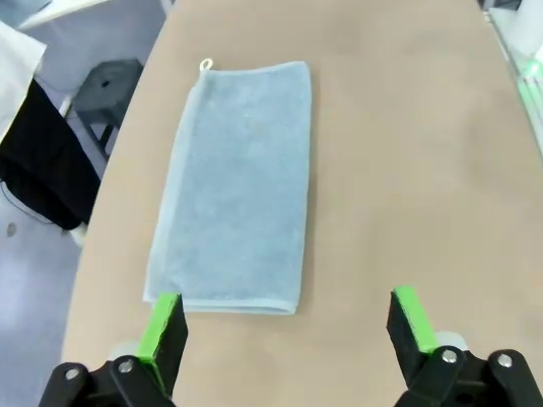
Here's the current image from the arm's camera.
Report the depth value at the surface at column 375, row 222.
39.6 cm

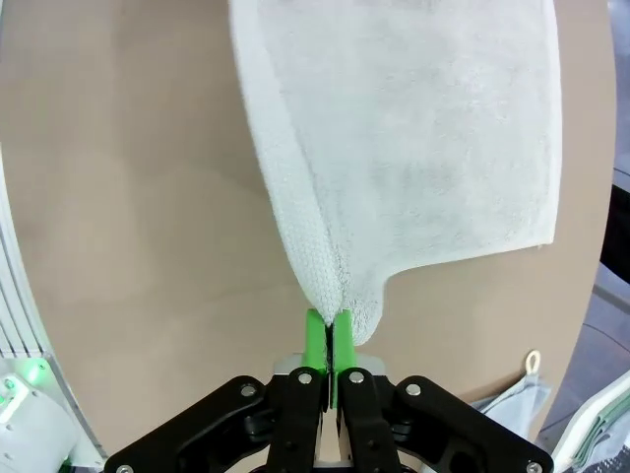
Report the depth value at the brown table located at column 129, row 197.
22.1 cm

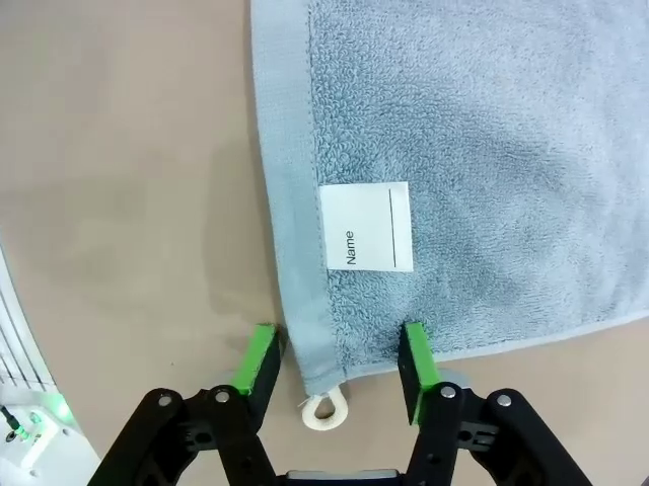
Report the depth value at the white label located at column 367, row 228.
13.1 cm

